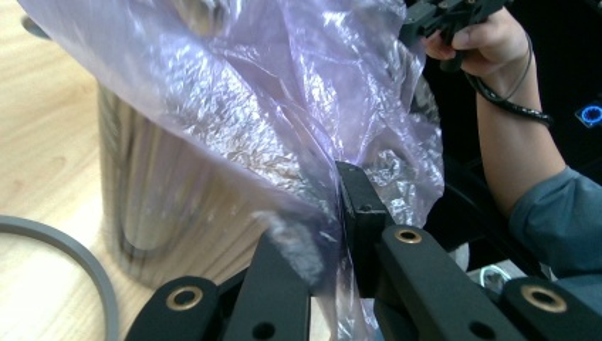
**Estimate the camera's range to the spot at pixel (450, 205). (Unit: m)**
0.485 metres

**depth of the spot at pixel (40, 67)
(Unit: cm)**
36.0 centimetres

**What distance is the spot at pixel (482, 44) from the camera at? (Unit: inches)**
12.2 inches

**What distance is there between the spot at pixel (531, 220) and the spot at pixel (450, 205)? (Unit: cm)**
10.5 centimetres

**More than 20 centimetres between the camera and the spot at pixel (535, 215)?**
yes

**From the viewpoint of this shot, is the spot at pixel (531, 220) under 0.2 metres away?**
no

